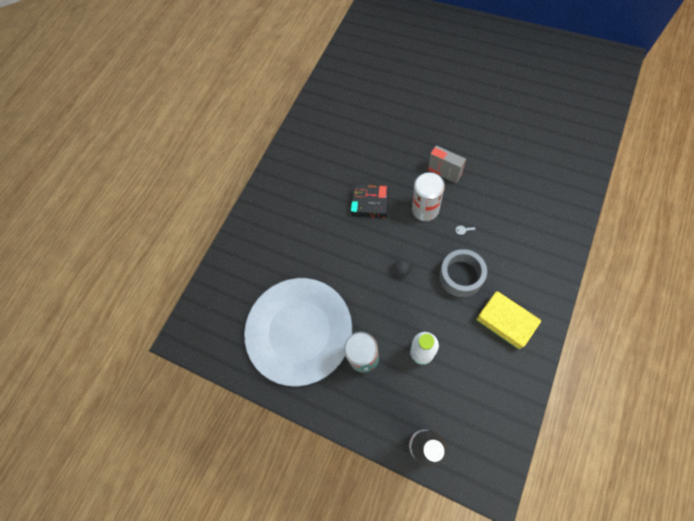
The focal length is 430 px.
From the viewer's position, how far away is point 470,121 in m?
1.17

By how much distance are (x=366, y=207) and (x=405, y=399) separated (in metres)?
0.46

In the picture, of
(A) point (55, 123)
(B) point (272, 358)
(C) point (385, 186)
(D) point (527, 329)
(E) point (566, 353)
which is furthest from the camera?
(A) point (55, 123)

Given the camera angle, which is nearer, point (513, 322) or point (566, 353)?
point (513, 322)

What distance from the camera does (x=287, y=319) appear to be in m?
1.01

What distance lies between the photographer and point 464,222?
3.475ft

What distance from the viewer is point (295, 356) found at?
975 millimetres

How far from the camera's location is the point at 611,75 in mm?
1176

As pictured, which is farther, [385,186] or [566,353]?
[566,353]

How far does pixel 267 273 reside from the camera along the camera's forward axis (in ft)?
3.47

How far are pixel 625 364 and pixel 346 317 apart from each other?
1.12 m

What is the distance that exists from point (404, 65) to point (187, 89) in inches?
52.27

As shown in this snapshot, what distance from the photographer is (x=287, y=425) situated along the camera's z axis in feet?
5.01

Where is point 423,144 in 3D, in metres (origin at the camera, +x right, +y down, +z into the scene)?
(0.204, -0.307, 1.151)

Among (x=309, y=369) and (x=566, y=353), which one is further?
(x=566, y=353)

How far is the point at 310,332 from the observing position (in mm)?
992

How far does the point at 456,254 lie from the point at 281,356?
0.46 metres

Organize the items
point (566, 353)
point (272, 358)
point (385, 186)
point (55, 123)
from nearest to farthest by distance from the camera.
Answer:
1. point (272, 358)
2. point (385, 186)
3. point (566, 353)
4. point (55, 123)

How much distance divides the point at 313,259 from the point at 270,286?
0.407ft

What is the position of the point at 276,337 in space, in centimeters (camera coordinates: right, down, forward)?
(-16.2, 17.6, 99.5)

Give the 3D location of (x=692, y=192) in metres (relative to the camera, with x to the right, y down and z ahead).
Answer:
(1.357, -0.267, 1.702)

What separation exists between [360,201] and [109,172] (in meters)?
1.48

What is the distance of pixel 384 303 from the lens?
1004 millimetres
